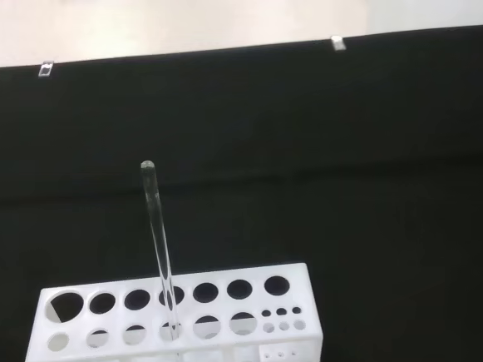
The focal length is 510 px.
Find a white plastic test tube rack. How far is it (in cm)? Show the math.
Location: (249, 341)
Opposite edges: (32, 331), (322, 331)
Apparent size = 322 - 32 = 290 px
Physical size ~ 22.7 cm
Distance from the camera = focal length * physical size / apparent size = 510 * 22.7 / 290 = 39.9 cm
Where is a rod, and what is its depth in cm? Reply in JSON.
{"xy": [147, 166], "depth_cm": 29.8}
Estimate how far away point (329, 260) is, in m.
0.550
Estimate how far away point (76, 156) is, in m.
0.696
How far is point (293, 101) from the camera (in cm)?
76.7
